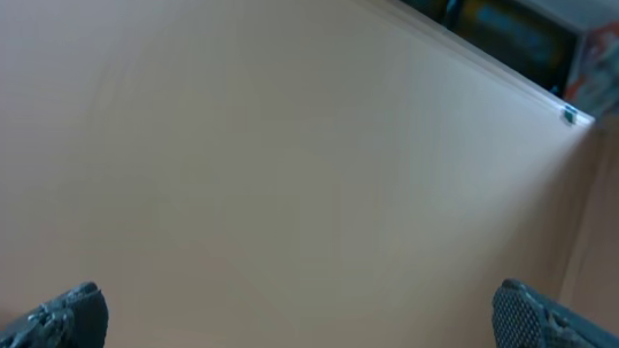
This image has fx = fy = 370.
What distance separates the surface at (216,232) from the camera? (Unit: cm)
65.2

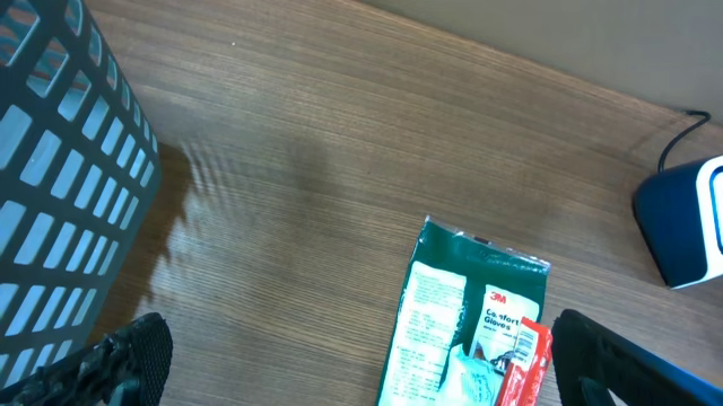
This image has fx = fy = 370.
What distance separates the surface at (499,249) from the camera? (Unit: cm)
36.4

